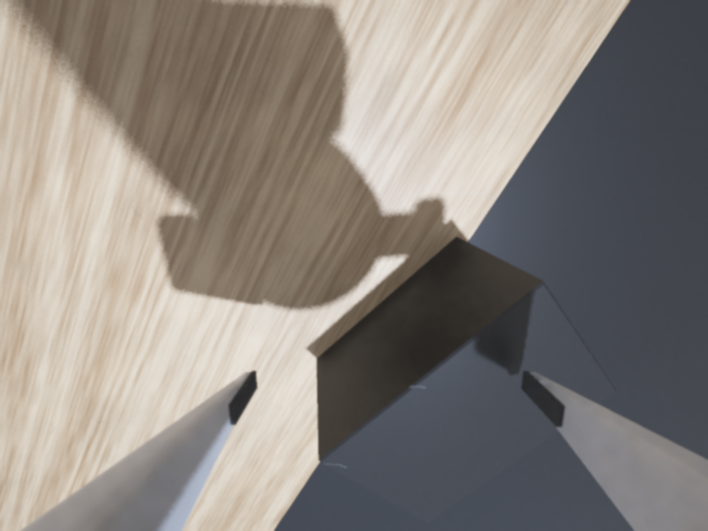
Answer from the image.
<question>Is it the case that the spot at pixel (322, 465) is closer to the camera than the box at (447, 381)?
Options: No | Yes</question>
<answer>No</answer>
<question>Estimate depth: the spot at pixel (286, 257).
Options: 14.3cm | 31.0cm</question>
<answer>14.3cm</answer>
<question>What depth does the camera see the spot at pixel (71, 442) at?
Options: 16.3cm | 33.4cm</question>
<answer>16.3cm</answer>
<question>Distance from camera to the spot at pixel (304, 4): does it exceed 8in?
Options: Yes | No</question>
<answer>No</answer>
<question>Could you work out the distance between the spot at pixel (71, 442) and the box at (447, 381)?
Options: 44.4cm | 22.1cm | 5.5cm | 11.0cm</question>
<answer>22.1cm</answer>
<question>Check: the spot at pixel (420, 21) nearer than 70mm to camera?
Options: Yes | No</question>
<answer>No</answer>
